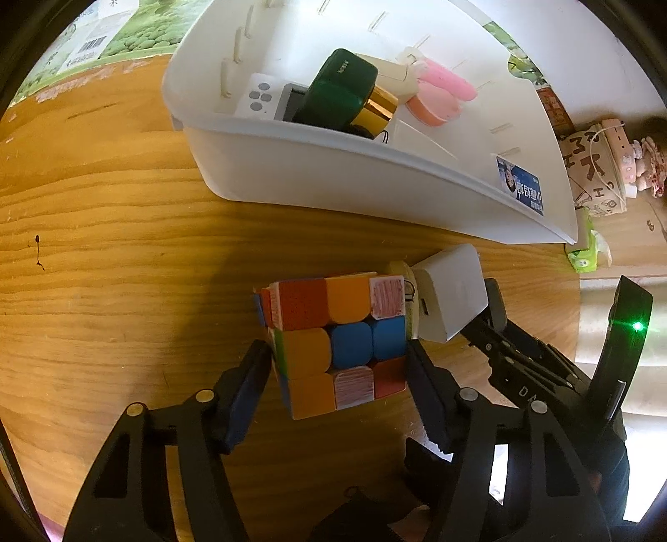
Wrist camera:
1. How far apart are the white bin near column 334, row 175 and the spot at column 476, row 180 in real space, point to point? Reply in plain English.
Straight line: 2.2 inches.
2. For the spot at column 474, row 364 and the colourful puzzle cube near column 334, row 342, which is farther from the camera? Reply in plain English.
My answer is the spot at column 474, row 364.
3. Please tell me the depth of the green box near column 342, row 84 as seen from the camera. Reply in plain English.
Roughly 3.5 inches.
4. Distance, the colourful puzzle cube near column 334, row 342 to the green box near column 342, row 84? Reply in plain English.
Just about 4.3 inches.
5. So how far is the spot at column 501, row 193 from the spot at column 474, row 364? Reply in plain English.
Somewhere around 6.9 inches.
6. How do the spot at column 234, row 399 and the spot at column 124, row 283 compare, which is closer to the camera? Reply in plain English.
Going with the spot at column 234, row 399.
